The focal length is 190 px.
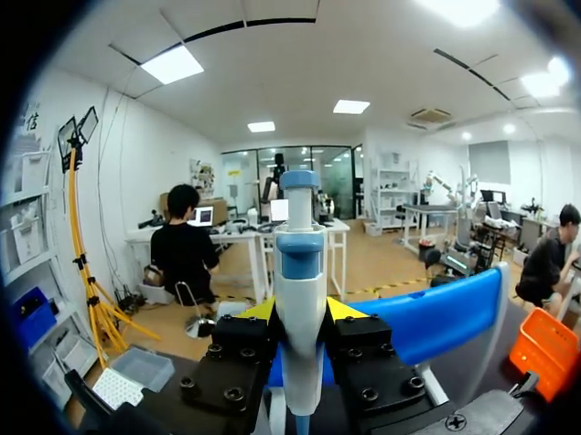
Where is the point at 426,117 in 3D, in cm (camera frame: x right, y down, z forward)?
(274.5, -211.3, 286.6)

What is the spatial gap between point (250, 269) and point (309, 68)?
2.90m

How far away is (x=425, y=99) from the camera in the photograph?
2.19 metres

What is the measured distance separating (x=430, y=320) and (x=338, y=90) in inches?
131.83

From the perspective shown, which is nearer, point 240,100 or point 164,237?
point 164,237

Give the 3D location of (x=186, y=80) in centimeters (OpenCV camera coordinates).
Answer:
(-138.4, -180.7, 180.2)

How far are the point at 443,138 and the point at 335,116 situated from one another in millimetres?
3167

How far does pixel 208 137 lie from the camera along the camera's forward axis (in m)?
4.47

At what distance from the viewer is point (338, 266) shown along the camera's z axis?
2.57m

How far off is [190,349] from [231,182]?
511.0cm

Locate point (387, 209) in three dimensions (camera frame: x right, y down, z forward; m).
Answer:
(2.211, -0.196, 4.062)

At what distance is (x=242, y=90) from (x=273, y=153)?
10.322ft

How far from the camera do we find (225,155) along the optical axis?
558.8cm

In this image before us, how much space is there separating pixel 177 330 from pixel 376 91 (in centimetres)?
402.6

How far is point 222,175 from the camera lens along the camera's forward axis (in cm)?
558.2

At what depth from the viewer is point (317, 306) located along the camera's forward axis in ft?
0.29

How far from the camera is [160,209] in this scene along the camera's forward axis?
8.533ft

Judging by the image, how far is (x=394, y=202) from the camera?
4.20 metres

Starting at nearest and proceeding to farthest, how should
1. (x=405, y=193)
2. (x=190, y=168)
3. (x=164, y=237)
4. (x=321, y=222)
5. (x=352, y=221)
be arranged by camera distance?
(x=164, y=237)
(x=321, y=222)
(x=190, y=168)
(x=405, y=193)
(x=352, y=221)

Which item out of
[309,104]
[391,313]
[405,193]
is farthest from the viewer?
[405,193]

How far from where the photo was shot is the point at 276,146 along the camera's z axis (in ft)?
18.21

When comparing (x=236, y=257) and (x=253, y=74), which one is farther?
(x=236, y=257)
